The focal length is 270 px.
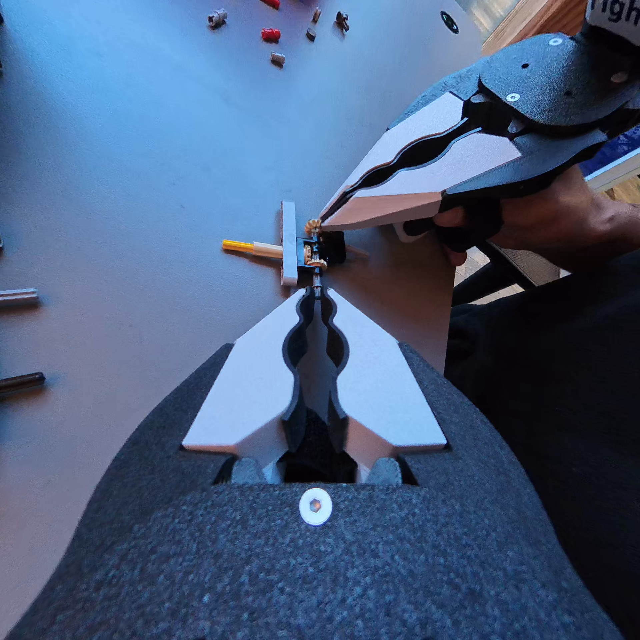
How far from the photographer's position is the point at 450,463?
0.061 meters

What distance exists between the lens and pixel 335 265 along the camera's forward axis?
0.175m

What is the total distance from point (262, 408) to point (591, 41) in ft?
0.758

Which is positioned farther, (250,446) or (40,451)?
(40,451)

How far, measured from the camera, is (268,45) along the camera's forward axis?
0.198 m

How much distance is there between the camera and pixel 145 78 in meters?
0.148

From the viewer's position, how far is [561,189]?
167 millimetres

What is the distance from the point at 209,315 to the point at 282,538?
0.107m

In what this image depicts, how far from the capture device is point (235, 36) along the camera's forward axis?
0.185 metres

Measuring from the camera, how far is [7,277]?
0.103 m

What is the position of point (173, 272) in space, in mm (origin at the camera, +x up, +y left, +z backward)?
(23, 71, -130)

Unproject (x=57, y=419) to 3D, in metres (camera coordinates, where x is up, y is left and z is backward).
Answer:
(-0.037, 0.097, -0.099)

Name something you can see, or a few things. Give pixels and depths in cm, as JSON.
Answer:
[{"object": "small gear assembly", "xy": [317, 263], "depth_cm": 15.3}, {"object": "yellow axle", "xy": [237, 245], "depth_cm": 14.3}, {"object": "small tan gear", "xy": [312, 225], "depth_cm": 15.8}, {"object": "grey beam", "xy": [289, 242], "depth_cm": 15.2}]

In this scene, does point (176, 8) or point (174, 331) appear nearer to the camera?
point (174, 331)

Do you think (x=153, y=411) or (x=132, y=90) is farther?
(x=132, y=90)

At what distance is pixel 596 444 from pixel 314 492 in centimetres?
20.0

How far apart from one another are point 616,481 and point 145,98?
1.085 feet

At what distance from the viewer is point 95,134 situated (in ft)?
0.426
